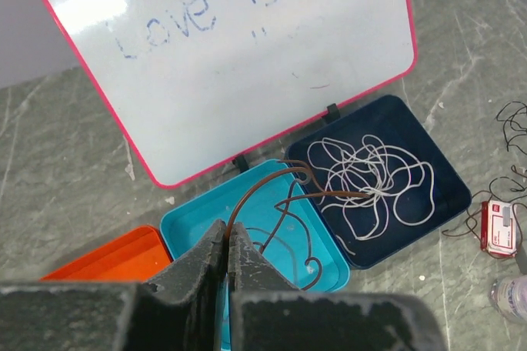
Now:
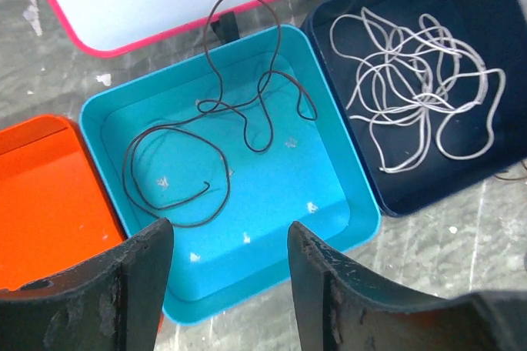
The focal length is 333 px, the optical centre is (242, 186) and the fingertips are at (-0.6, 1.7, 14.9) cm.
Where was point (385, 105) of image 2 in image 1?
[350, 195]
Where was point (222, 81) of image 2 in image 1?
[241, 193]
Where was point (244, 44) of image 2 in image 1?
[253, 170]
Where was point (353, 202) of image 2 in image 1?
[338, 263]
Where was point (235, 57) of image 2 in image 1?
[248, 178]
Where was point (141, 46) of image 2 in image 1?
[191, 179]
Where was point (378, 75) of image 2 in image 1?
[341, 177]
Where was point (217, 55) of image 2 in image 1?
[237, 179]
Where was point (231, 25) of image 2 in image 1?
[242, 160]
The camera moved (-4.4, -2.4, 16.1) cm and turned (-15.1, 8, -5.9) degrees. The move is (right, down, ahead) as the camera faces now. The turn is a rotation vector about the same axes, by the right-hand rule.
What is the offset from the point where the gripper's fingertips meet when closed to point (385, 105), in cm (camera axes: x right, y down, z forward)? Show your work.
In image 1: (350, 195)
Lens distortion: small
With the camera's turn undone = (350, 195) rotated by (15.1, -8, 5.9) degrees = (305, 116)
Parallax in x = 305 - 385 = -80 px
Pixels from centre = 305 - 242 = 63 px
Depth = (focal length * move right - pixels from centre * move ahead) / parallax = (333 * (-4.4) - 63 * 16.1) / (-80) = (-1465.2 - 1014.3) / (-80) = -2479.5 / (-80) = 31.0 cm
Right of the camera = (x - centre x) * depth / focal length = (385 - 242) * 31.0 / 333 = 13.3 cm
Down from the camera = (y - centre y) * depth / focal length = (105 - 186) * 31.0 / 333 = -7.5 cm
From the fingertips = (right, down, depth) - fingertips = (13.3, -7.5, 31.0) - (-0.6, 1.7, 14.9) = (13.9, -9.2, 16.1) cm
Between the fingers? no
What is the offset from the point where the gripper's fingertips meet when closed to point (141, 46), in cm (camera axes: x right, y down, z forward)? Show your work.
In image 1: (191, 179)
Lens distortion: small
With the camera's turn undone = (191, 179) rotated by (15.1, -8, 5.9) degrees = (144, 79)
Parallax in y = 79 - 46 = 33 px
Pixels from centre = 79 - 186 = -107 px
Depth = (focal length * move down - pixels from centre * move ahead) / parallax = (333 * (-2.4) - (-107) * 16.1) / 33 = (-799.2 - (-1722.7)) / 33 = 923.5 / 33 = 28.0 cm
Right of the camera: about -8.6 cm
Down from the camera: about -11.8 cm
From the fingertips = (right, down, depth) - fingertips = (-8.6, -11.8, 28.0) - (-0.6, 1.7, 14.9) = (-8.0, -13.5, 13.1) cm
Between the fingers? no
